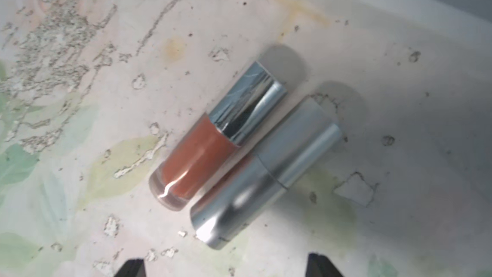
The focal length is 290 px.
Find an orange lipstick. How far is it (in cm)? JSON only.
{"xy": [194, 162], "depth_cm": 12.8}
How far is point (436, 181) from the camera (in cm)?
12.5
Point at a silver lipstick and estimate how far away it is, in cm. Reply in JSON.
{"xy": [266, 176], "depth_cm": 12.2}
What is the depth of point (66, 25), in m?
0.169
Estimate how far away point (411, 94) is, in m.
0.126
